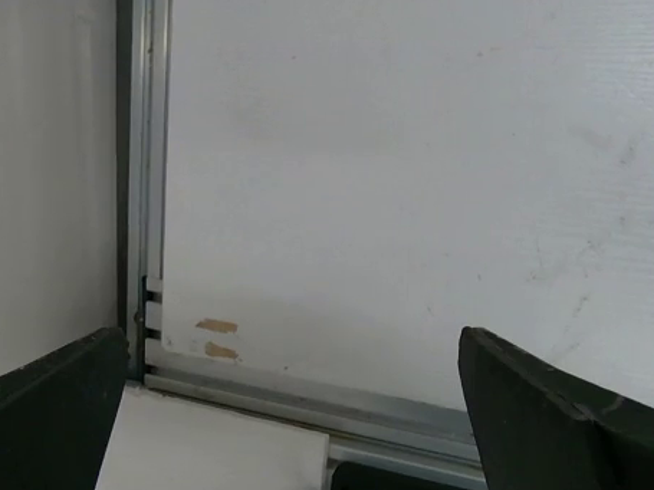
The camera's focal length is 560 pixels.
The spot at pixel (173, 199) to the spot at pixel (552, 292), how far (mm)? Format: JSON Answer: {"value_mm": 251}
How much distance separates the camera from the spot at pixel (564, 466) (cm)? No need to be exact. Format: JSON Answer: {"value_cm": 8}
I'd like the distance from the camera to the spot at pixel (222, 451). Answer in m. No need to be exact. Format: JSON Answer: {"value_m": 0.39}
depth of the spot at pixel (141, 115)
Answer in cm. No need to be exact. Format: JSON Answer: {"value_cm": 39}
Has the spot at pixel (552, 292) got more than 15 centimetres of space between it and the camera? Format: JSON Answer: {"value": true}
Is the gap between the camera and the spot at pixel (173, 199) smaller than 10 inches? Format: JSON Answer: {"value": false}
